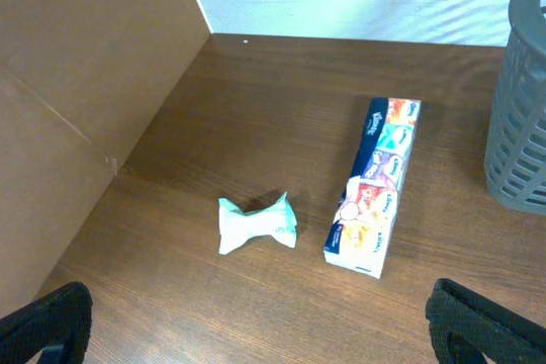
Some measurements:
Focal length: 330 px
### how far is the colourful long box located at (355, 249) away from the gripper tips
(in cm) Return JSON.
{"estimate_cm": 33.1}

